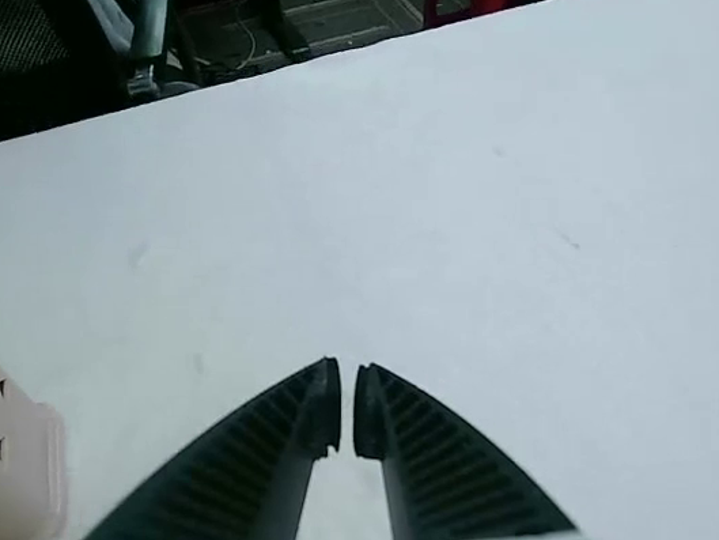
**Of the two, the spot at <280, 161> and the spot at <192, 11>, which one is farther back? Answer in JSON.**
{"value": "spot at <192, 11>"}

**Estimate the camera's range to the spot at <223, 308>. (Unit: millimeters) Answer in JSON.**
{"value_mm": 319}

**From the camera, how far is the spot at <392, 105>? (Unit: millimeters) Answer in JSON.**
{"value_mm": 424}

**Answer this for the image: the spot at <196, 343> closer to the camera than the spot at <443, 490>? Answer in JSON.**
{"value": false}

